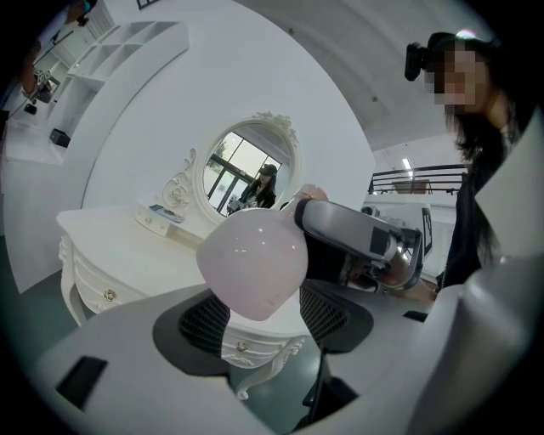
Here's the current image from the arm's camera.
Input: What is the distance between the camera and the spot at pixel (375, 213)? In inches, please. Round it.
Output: Close to 6 inches.
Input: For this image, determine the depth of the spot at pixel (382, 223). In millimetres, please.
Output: It's 79 millimetres away.
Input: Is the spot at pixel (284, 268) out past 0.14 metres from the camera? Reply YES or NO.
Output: NO
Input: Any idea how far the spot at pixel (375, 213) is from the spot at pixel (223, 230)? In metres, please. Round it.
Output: Estimated: 0.18 metres.
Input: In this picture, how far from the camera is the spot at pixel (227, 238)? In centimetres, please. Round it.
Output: Its depth is about 7 centimetres.
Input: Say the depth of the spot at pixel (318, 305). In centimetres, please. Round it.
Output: Around 7 centimetres.
